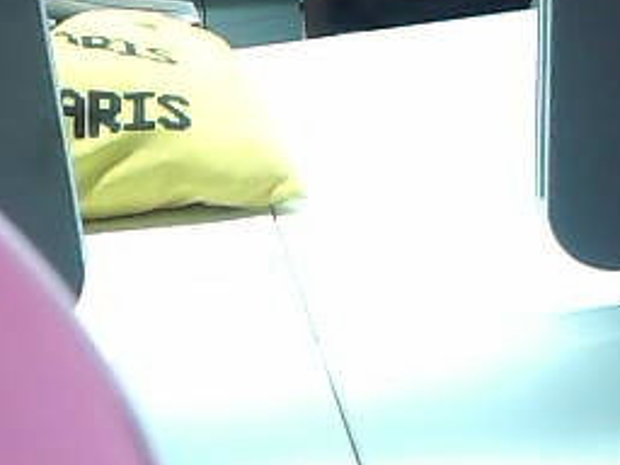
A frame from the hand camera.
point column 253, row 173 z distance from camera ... 687 millimeters
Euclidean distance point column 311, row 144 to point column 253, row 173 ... 154 millimeters
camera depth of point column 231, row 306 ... 560 millimeters
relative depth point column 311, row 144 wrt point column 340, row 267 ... 236 millimeters
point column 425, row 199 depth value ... 688 millimeters
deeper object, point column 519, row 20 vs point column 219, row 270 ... Point column 519, row 20
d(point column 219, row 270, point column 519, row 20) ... 667 millimeters
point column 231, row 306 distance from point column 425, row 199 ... 177 millimeters
